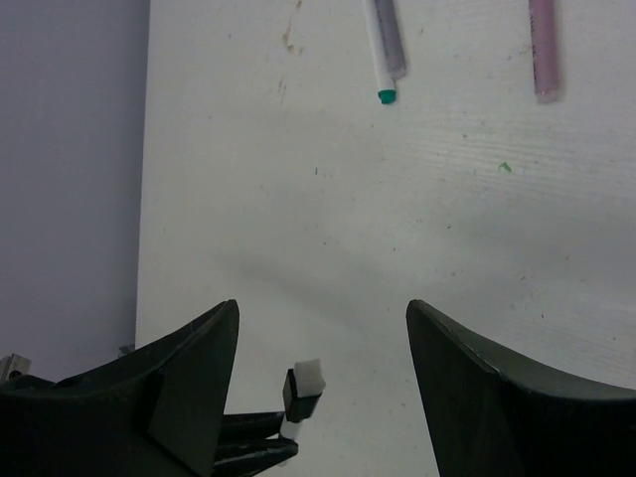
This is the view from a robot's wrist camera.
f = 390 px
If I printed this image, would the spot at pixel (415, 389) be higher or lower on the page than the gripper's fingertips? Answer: lower
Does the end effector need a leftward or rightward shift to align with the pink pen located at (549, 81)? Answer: right
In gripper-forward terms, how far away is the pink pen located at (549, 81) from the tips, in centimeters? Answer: 12.4
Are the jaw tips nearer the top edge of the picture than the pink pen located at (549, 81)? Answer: no
